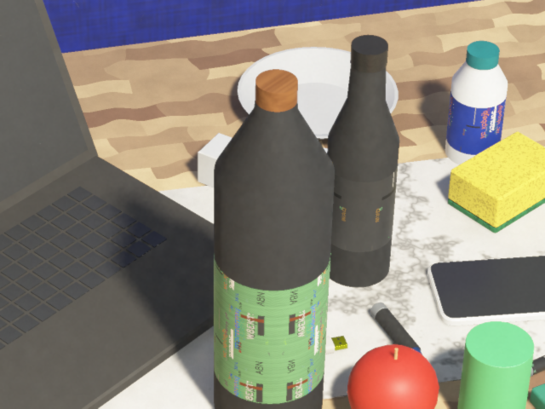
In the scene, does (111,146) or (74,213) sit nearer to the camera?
(74,213)

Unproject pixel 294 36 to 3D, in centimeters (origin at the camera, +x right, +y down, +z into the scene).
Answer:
(2.3, -17.5, 188.9)

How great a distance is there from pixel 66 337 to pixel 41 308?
0.042m

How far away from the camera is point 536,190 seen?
164.8cm

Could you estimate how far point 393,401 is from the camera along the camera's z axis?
139.2cm

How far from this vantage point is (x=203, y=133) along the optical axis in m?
1.750

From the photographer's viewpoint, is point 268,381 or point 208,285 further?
point 208,285

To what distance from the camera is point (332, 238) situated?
155.2 cm

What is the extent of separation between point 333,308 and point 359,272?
0.040 meters

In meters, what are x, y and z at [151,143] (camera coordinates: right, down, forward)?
(-0.116, -0.058, 1.735)

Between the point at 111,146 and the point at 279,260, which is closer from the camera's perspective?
the point at 279,260

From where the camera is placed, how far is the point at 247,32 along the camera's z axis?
1.892 metres

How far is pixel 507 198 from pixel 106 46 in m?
0.593

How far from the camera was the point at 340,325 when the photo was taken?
60.40 inches

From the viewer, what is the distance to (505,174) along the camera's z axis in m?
1.639

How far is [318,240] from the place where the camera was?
132.0 centimetres

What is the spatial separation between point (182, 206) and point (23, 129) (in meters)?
0.160
